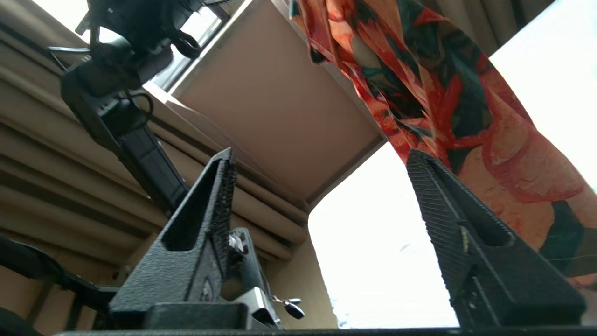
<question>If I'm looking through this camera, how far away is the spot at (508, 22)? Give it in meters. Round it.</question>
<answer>Approx. 1.4m.</answer>
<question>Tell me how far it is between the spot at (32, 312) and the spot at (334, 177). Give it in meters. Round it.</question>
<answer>Approx. 1.6m.</answer>
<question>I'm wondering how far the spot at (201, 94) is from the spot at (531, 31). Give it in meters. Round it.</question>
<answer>Approx. 1.3m.</answer>
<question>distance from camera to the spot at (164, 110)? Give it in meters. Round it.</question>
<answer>Approx. 1.3m.</answer>
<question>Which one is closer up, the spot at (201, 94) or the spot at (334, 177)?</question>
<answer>The spot at (201, 94).</answer>
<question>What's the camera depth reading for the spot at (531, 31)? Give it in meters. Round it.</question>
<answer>Approx. 0.8m.</answer>
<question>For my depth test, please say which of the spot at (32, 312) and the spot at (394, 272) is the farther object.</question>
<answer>The spot at (32, 312).</answer>
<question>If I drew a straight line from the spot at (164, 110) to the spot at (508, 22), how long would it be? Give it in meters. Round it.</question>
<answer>Approx. 1.7m.</answer>
